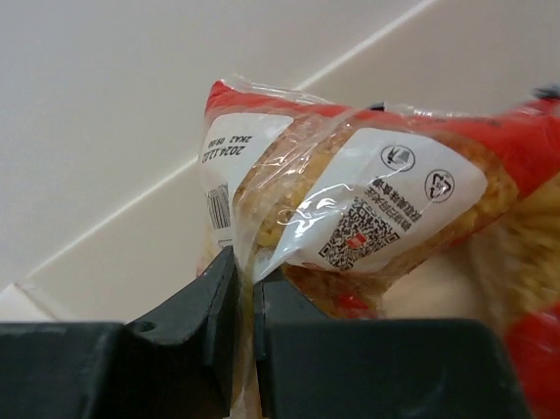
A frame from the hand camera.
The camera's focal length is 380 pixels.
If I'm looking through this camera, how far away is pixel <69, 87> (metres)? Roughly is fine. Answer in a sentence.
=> From where the picture was taken, pixel <69, 87> is about 0.38 metres away.
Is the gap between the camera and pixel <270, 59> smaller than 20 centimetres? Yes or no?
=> No
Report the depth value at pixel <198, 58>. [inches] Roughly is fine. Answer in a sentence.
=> The estimated depth of pixel <198, 58> from the camera is 14 inches.
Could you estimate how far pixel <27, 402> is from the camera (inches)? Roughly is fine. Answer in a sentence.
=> Along the camera's viewing axis, pixel <27, 402> is 1 inch out.
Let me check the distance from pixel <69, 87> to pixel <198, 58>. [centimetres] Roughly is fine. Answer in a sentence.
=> The 3D distance between pixel <69, 87> and pixel <198, 58> comes to 14 centimetres.
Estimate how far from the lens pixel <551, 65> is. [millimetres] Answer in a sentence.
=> From the lens, pixel <551, 65> is about 346 millimetres away.
